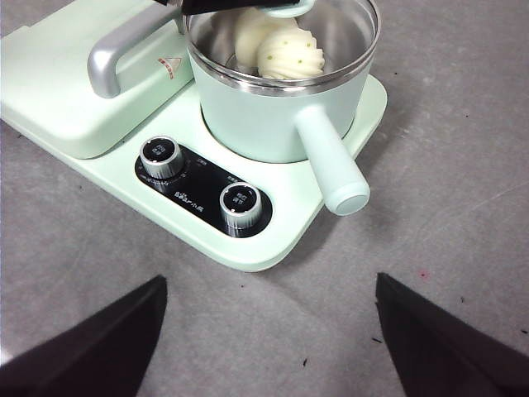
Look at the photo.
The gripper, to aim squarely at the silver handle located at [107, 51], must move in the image up.
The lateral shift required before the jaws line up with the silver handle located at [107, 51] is 13.6 cm left.
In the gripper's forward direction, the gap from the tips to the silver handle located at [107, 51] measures 22.9 cm.
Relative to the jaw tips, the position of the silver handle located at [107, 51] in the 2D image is higher.
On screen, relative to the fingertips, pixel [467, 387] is lower.
